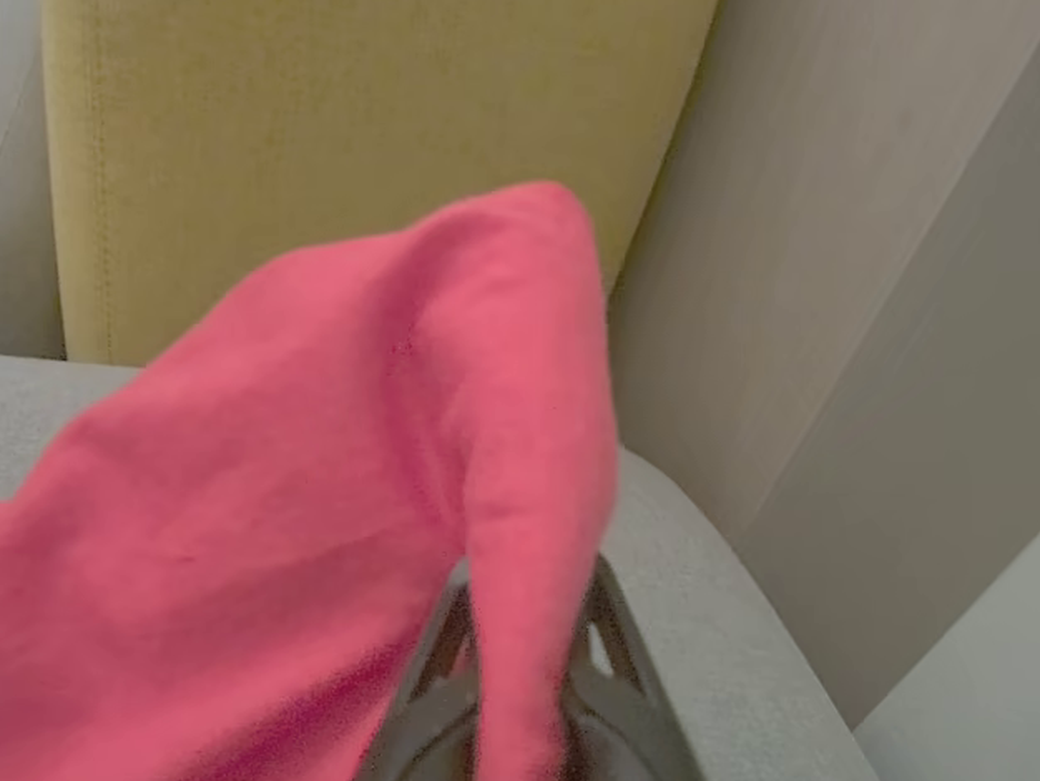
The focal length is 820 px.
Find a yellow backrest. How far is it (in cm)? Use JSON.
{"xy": [374, 30], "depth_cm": 34.3}
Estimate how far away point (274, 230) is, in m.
0.391
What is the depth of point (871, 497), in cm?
41.2
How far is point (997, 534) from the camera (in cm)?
47.2
